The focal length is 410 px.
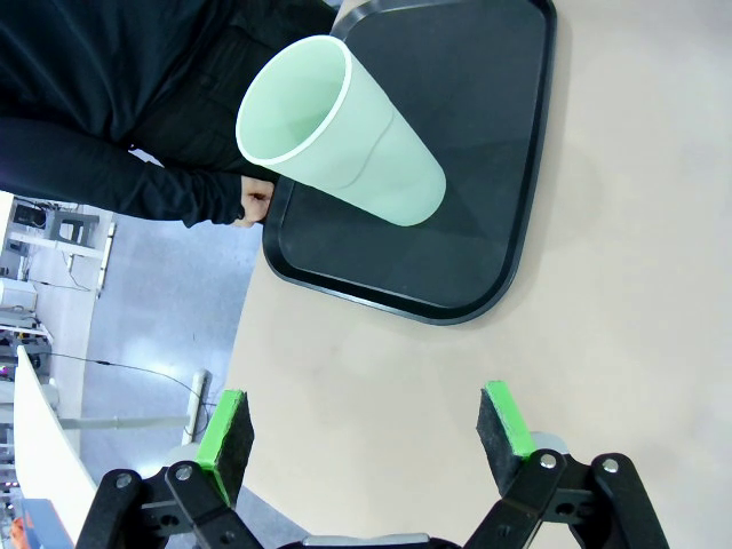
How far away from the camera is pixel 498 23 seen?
32.7 cm

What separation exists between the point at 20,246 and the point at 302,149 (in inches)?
197.01

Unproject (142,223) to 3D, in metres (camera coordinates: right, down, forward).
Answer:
(-1.404, -0.366, 2.327)

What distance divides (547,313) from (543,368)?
3.9 cm

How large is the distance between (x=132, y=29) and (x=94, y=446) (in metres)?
3.03

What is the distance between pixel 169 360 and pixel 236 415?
205.8cm

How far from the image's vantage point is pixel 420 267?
33.0 cm

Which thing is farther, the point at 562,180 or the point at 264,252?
the point at 264,252

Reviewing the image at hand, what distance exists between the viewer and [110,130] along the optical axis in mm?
440

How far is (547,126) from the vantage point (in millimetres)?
293

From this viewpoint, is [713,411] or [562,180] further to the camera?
[562,180]

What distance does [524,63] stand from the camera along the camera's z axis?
308 mm

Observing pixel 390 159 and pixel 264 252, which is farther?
pixel 264 252

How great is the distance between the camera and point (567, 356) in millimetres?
259

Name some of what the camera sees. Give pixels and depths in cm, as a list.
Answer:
- tumbler [344,130]: 21.2 cm

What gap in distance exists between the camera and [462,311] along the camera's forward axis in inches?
11.71

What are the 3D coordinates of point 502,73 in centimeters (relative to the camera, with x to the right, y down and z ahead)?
(12.0, -18.2, 31.8)

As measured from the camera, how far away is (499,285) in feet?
0.94
